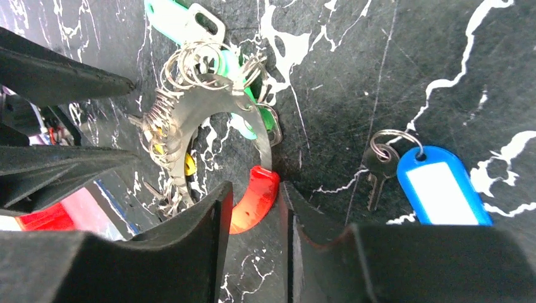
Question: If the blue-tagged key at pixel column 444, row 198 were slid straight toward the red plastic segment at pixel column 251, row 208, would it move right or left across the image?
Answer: left

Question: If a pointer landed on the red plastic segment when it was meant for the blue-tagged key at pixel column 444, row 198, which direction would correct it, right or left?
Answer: right

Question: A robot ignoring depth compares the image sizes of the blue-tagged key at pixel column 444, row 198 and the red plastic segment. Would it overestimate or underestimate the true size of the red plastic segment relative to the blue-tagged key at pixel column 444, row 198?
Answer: underestimate

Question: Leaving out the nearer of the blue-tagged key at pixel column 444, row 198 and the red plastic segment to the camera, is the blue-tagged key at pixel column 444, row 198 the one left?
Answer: no

